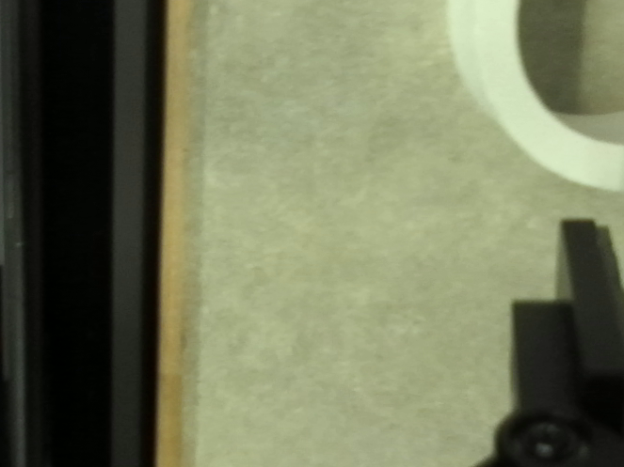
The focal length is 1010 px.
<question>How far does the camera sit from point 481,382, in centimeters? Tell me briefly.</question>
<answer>22.9 centimetres, roughly.</answer>
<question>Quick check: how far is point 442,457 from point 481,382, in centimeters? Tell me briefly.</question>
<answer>Around 2.0 centimetres.</answer>
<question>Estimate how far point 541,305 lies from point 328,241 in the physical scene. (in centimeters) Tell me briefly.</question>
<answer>9.0 centimetres</answer>
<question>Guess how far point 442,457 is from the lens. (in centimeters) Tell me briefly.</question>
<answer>23.4 centimetres, roughly.</answer>
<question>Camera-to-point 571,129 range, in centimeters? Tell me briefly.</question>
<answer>It's 17.6 centimetres away.</answer>
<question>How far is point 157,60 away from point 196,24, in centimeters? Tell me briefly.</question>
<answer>I get 1.1 centimetres.</answer>
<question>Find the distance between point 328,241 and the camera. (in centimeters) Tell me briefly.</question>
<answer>Roughly 22.2 centimetres.</answer>
